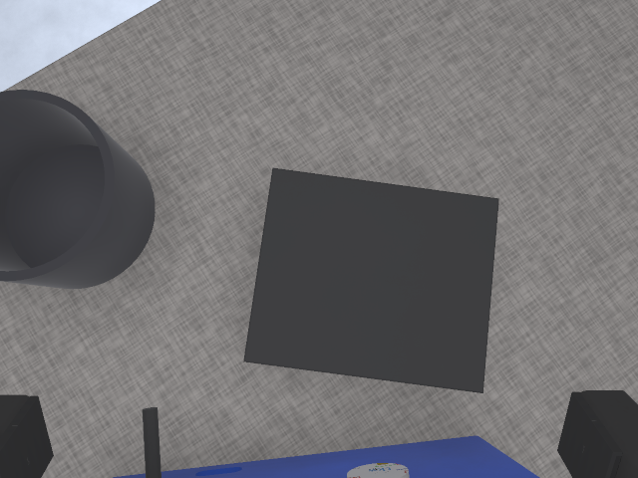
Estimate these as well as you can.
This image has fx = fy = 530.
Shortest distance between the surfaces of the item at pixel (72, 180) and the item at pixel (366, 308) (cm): 7.4
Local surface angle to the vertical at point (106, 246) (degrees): 0
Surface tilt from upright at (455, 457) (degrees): 0
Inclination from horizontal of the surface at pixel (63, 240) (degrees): 0
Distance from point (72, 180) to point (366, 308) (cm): 20.4
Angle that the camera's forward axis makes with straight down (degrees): 9
